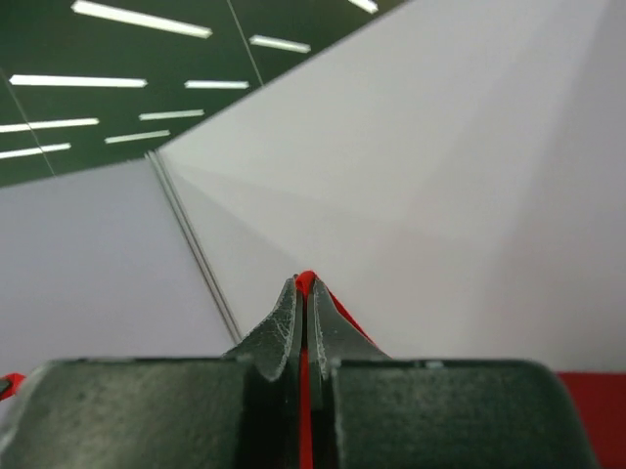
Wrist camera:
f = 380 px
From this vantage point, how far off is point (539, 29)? about 66.7 centimeters
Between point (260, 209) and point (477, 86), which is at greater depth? point (260, 209)
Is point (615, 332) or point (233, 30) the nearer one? point (615, 332)
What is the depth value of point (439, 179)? about 82.4 centimeters
